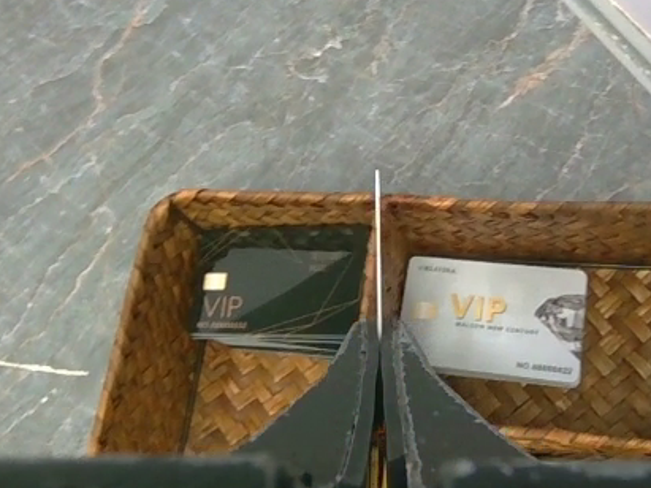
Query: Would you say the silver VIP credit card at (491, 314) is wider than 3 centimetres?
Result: Yes.
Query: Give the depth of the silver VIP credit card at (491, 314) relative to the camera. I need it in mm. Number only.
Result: 324
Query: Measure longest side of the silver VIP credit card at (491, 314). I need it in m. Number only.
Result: 0.086
